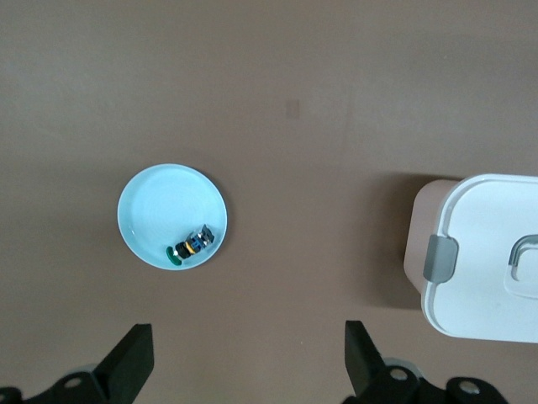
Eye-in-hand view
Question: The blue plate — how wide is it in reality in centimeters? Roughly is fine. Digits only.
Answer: 18

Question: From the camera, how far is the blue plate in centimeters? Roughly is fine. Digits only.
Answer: 56

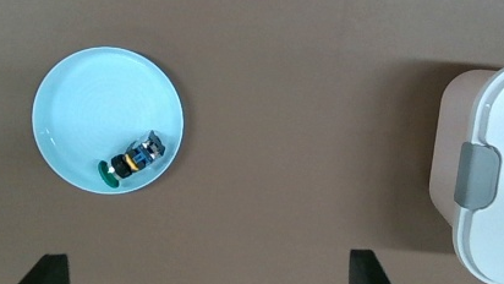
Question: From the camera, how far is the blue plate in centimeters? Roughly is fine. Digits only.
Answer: 59

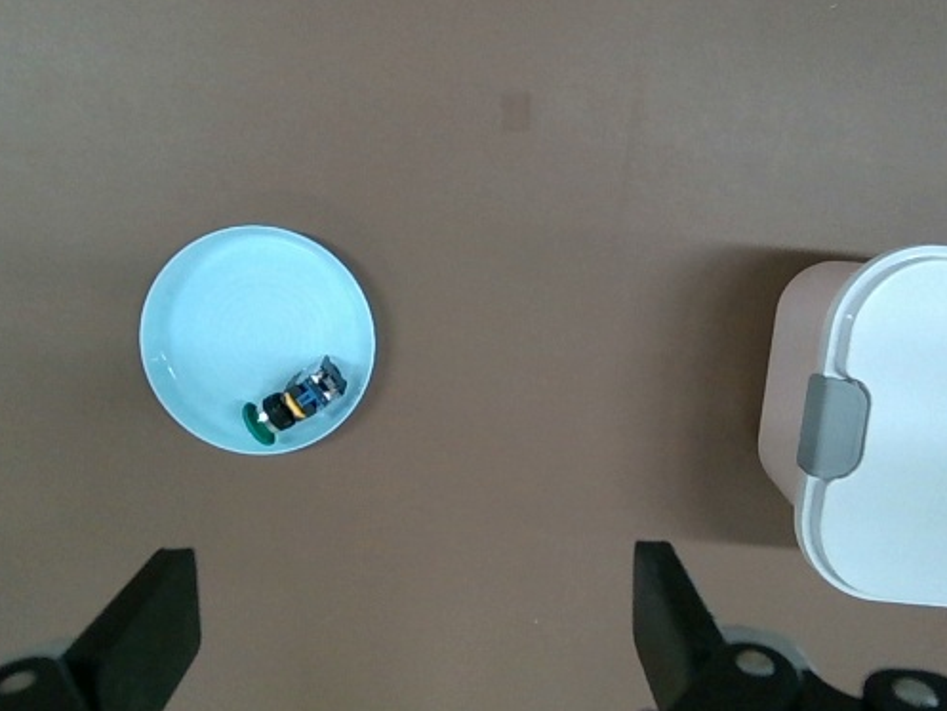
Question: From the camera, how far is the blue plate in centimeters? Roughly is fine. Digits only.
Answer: 59

